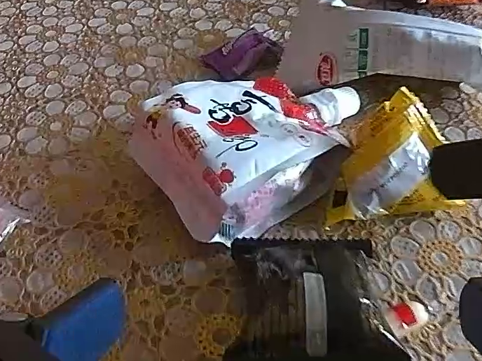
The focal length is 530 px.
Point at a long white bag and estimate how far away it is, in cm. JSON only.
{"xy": [397, 45], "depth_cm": 25.7}
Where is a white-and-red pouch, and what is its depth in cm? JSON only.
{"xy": [236, 154], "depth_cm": 20.5}
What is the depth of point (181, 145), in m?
0.211
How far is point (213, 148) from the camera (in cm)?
20.6
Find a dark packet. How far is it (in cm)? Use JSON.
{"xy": [313, 315], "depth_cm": 15.6}
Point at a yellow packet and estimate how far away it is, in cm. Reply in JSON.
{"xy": [390, 161], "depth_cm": 21.1}
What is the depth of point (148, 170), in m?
0.222
